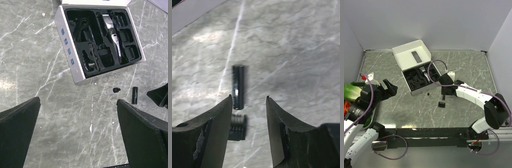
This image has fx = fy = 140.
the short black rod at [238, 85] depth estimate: 20 centimetres
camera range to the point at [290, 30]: 19 centimetres
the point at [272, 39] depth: 20 centimetres
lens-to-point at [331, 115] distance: 23 centimetres
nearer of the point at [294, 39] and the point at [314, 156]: the point at [314, 156]
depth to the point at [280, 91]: 22 centimetres
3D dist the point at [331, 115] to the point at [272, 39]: 16 centimetres
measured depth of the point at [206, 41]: 19 centimetres
